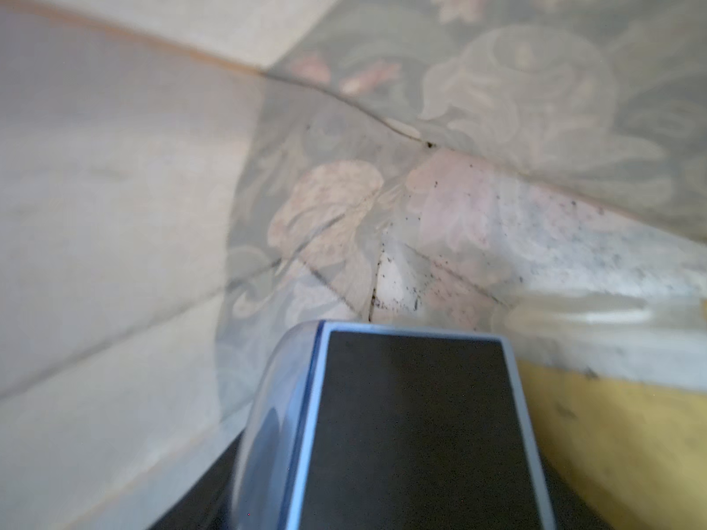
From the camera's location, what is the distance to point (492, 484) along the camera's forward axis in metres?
0.057

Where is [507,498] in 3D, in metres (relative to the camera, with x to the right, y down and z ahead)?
(0.030, 0.042, 0.055)

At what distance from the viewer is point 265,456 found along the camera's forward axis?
0.216ft

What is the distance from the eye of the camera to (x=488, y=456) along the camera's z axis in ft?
0.195

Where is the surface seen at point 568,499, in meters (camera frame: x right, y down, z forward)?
(0.043, 0.043, 0.057)

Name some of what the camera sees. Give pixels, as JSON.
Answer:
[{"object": "dark square window", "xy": [413, 431]}]

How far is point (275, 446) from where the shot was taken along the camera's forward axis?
65mm

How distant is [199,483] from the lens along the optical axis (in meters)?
0.066

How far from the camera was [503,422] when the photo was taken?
63 mm

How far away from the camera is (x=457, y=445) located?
6.0 centimetres

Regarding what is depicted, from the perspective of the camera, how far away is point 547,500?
5.6 cm
